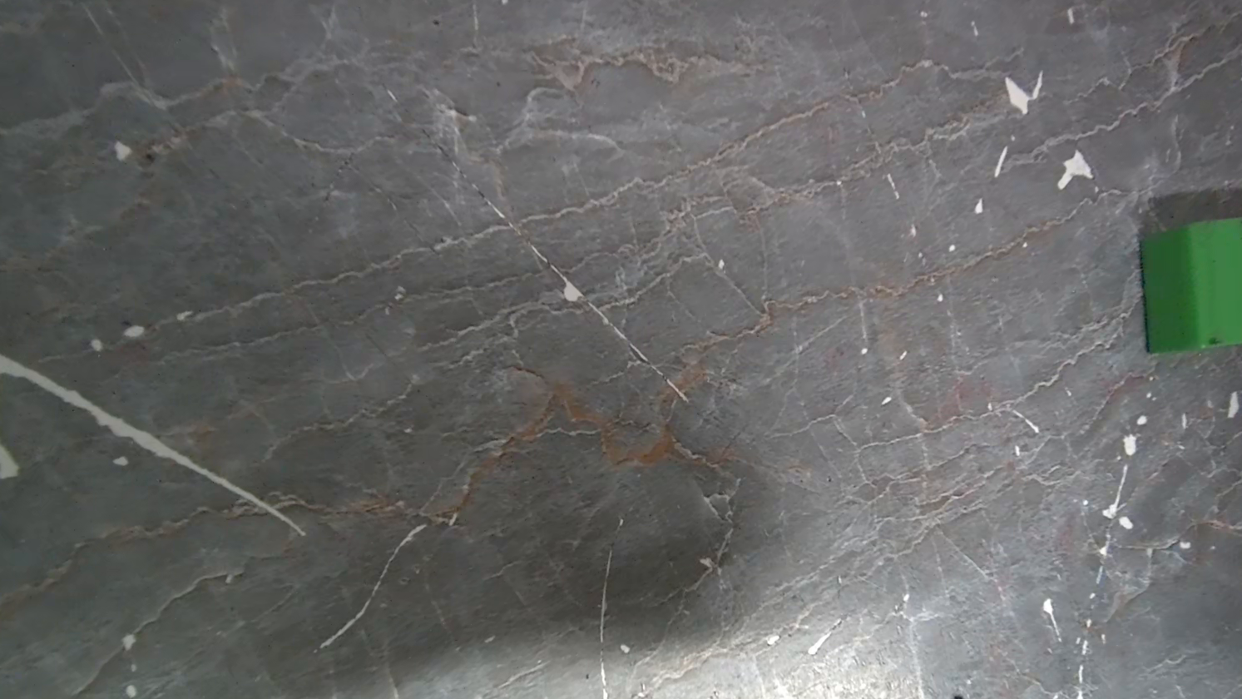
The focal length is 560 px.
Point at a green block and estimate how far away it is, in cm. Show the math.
Pixel: (1215, 277)
Edges: (1209, 221), (1221, 344)
Apparent size = √((1221 − 1209)² + (344 − 221)²) = 124 px
True size ≈ 3.0 cm
Depth = focal length × true size / apparent size = 560 × 3.0 / 124 = 13.5 cm
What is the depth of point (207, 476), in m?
0.119
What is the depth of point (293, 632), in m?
0.122
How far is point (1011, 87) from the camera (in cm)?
14.9
